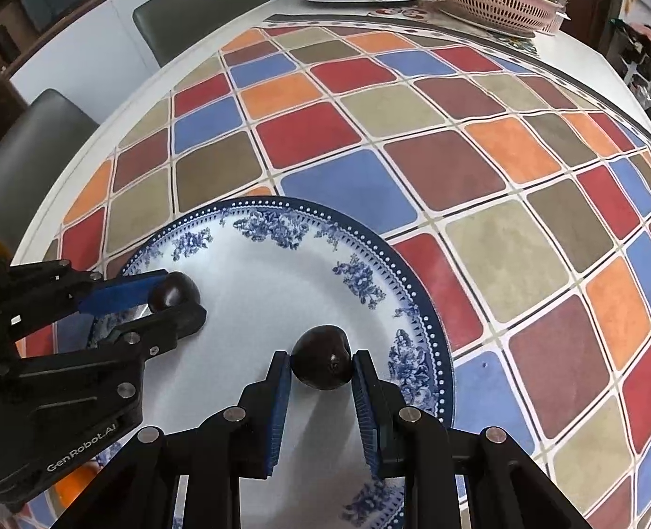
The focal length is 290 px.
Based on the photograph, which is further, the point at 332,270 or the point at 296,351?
the point at 332,270

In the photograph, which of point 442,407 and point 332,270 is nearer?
point 442,407

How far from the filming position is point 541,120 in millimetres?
200

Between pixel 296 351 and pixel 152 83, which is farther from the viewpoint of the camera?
pixel 152 83

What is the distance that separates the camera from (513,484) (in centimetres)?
4.4

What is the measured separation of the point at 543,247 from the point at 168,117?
0.364 m

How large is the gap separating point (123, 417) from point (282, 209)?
0.430ft

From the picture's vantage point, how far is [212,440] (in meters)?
0.059

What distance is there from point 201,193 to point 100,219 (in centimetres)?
11.6

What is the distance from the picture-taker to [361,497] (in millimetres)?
99

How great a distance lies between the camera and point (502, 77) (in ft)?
0.773

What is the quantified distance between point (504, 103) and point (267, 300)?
27.7 cm

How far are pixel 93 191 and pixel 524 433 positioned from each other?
40.7 centimetres

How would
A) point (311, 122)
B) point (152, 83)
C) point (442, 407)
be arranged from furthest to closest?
point (152, 83)
point (311, 122)
point (442, 407)

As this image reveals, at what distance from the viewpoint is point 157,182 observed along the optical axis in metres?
0.212

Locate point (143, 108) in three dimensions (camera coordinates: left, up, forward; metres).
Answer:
(0.236, 0.210, 0.288)

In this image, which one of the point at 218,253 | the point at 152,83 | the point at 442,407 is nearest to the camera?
the point at 442,407

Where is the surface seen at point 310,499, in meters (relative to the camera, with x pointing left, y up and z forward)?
(0.007, -0.110, 0.104)

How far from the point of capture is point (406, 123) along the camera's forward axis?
0.204 m

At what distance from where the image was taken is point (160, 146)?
0.236 metres

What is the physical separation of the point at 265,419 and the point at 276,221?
11.3cm

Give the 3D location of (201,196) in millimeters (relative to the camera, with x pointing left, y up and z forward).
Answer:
(90, 51, 195)

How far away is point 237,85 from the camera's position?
264 millimetres
